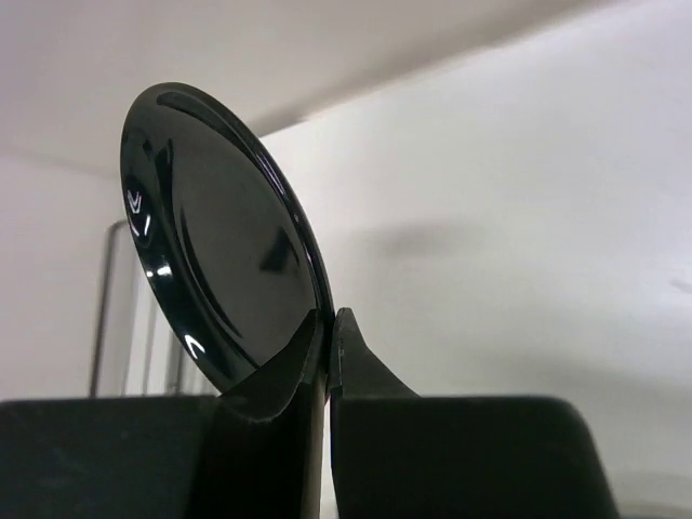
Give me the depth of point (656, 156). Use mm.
235 mm
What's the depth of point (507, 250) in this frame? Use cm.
28.9 cm
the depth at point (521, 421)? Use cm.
3.2 cm
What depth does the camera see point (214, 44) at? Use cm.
36.0 cm
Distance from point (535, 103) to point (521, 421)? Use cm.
30.6 cm
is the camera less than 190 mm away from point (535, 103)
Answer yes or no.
No
